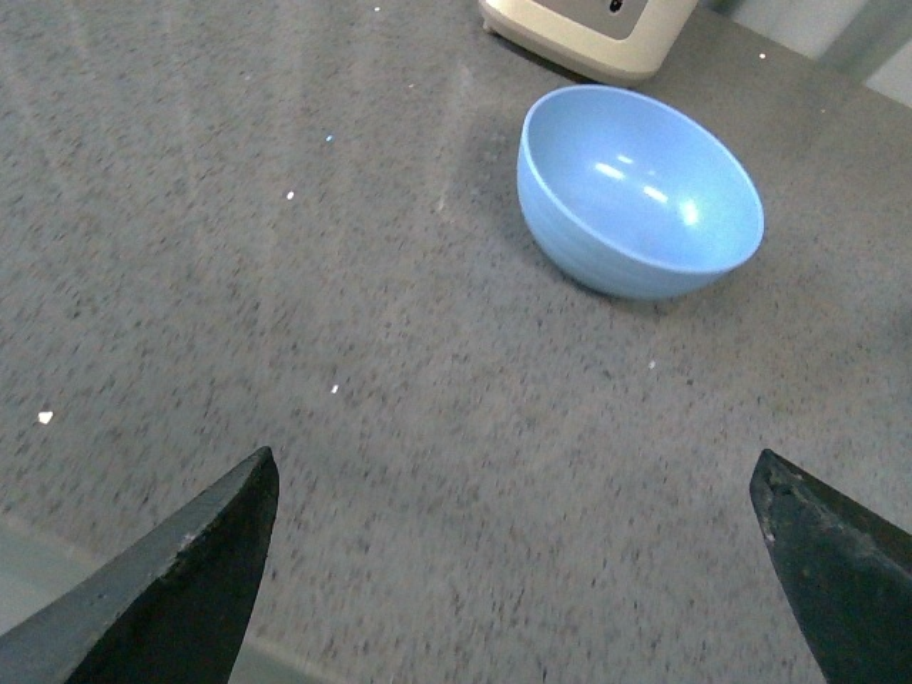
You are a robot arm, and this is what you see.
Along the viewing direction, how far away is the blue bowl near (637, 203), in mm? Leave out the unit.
352
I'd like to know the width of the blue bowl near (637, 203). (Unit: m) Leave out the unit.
0.130
